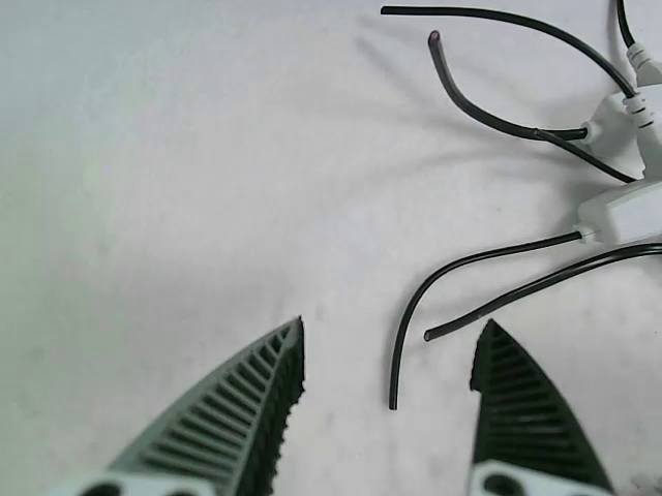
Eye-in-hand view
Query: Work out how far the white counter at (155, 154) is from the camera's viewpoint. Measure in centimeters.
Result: 20.5
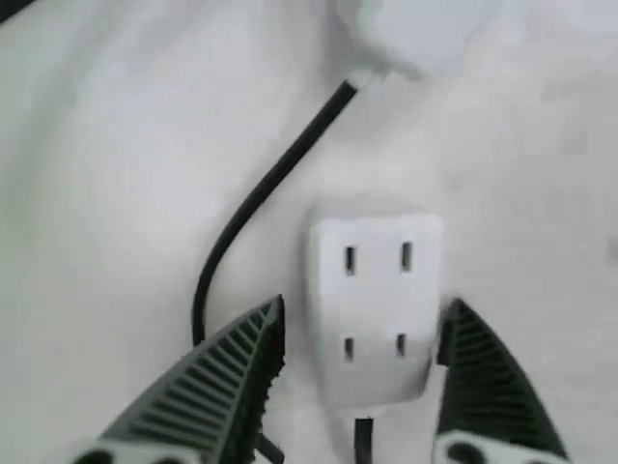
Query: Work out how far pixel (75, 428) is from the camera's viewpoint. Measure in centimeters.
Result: 13.6
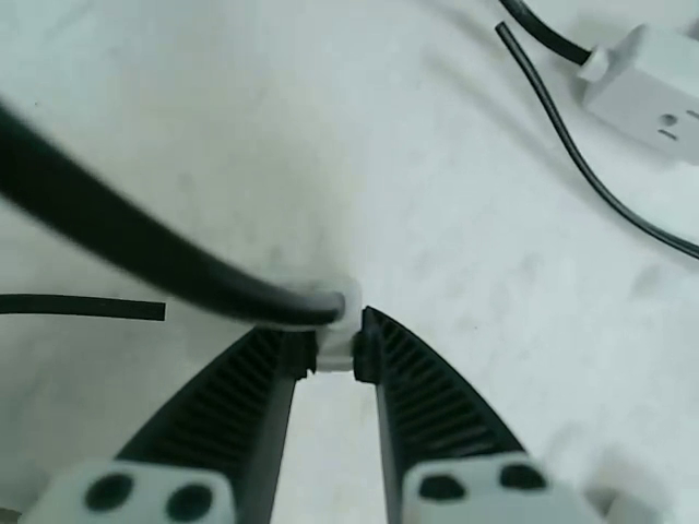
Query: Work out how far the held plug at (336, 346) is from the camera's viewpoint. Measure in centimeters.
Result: 12.7
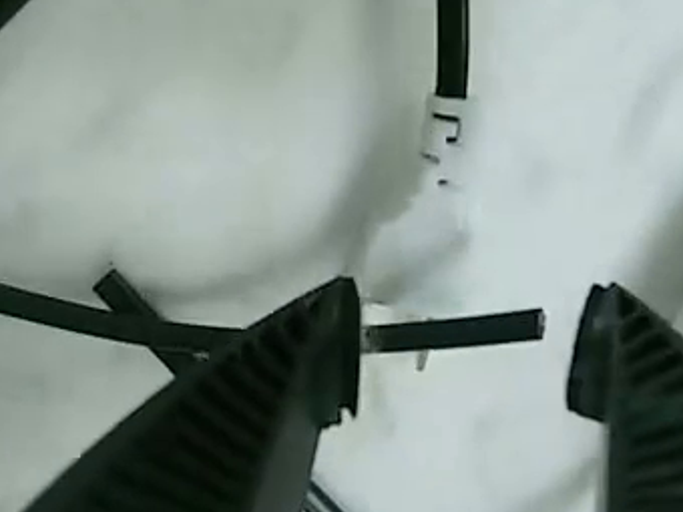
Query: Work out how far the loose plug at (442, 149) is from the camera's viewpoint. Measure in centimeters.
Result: 16.8
